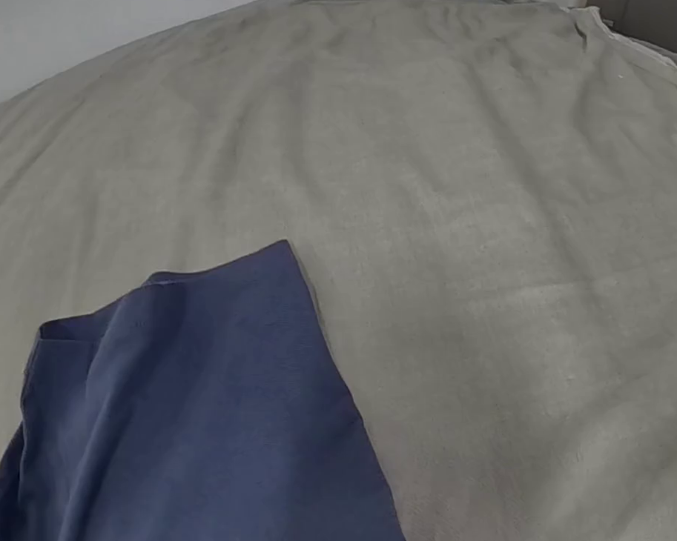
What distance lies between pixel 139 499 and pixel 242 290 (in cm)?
10.5

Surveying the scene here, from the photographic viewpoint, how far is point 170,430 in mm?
164

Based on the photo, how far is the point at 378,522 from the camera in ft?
0.425

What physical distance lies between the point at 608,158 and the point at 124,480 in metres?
0.344

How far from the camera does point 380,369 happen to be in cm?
17.1

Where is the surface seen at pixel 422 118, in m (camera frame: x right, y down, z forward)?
(0.057, -0.114, 0.301)

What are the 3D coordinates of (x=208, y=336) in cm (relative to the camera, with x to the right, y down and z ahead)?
(-6.0, 2.8, 18.9)

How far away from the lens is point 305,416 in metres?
0.158

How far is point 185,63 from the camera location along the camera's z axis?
480 mm

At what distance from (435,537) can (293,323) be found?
0.107m

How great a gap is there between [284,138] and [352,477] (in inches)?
9.32

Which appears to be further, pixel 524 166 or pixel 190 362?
pixel 524 166

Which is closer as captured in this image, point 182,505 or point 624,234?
point 182,505

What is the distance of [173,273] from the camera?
0.222 meters

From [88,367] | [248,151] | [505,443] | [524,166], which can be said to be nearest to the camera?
[505,443]

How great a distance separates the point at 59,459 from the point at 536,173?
0.309 metres

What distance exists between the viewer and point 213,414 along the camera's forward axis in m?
0.165

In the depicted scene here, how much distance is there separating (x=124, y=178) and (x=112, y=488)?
23.1 cm

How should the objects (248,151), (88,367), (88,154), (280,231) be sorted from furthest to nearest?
1. (88,154)
2. (248,151)
3. (280,231)
4. (88,367)

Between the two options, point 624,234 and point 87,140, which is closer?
point 624,234

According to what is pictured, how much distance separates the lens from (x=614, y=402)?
14.5cm

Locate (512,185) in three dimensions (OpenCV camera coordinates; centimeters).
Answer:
(10.2, -5.5, 24.0)

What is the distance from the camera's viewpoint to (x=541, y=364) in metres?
0.162
